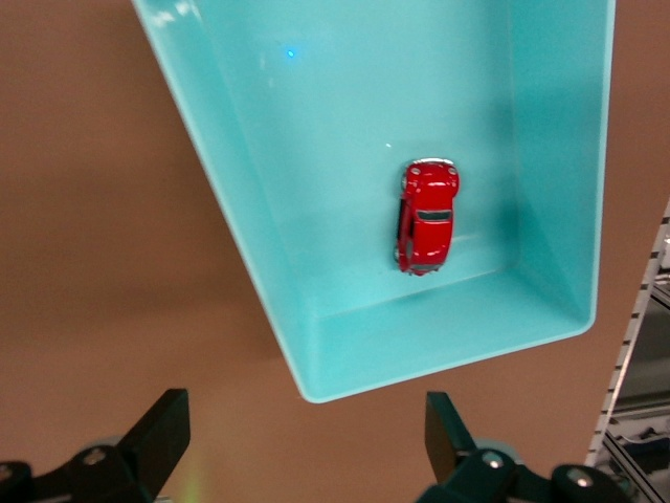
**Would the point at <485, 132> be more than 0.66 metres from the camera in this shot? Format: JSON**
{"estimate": false}

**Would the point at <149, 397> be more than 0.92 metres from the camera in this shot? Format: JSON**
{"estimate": false}

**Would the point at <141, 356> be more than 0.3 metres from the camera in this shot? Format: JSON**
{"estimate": true}

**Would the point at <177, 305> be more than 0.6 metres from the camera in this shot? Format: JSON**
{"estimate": false}

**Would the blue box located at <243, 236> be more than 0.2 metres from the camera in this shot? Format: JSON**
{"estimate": true}

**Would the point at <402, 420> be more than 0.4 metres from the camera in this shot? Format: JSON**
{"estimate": true}

